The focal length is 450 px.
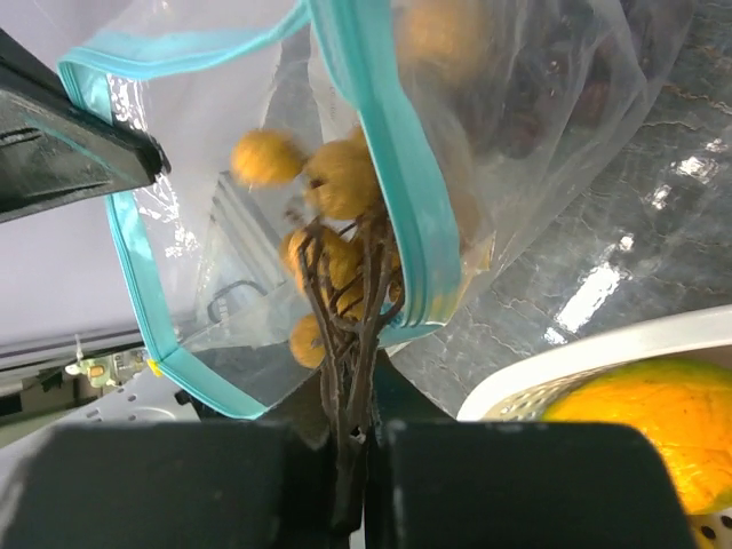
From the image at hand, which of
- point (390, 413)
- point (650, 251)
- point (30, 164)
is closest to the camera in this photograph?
point (390, 413)

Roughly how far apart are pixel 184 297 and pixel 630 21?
255 mm

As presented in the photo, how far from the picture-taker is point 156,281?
184mm

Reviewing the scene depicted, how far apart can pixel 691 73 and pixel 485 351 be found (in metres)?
0.199

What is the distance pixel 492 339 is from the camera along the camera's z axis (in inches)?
12.42

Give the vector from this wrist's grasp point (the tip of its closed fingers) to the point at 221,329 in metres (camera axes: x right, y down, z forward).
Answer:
(-0.062, 0.004, 0.050)

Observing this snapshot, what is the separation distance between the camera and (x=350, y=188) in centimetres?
12.1

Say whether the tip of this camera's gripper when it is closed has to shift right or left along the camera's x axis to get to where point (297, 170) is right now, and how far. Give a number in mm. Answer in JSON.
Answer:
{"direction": "left", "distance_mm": 18}

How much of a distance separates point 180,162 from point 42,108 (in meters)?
0.042

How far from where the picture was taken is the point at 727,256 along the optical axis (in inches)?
8.19

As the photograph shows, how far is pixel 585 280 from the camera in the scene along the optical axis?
0.855ft

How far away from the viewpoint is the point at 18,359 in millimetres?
612

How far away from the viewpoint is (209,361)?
0.650 feet

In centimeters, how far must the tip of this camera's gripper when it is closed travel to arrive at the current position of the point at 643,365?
13.6

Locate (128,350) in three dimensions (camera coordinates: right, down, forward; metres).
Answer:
(-0.382, 0.122, 0.720)

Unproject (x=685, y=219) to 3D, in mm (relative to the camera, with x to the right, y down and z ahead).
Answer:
(159, -28, 219)

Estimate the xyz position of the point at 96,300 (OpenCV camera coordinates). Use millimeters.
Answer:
(-397, 37, 658)

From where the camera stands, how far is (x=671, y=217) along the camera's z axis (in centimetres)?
22.3

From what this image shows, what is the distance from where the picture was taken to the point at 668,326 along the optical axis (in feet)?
0.508

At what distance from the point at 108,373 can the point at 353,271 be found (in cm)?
77.1

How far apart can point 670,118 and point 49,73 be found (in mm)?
265

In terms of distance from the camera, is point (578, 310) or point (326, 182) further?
point (578, 310)

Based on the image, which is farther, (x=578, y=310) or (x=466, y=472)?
(x=578, y=310)

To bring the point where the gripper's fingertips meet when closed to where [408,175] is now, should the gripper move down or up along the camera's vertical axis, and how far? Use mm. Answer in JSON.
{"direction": "up", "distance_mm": 41}

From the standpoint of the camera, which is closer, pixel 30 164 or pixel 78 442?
pixel 78 442

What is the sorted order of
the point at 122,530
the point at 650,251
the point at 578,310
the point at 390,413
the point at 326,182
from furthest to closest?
the point at 578,310
the point at 650,251
the point at 326,182
the point at 390,413
the point at 122,530

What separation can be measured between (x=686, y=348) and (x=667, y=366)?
0.146ft
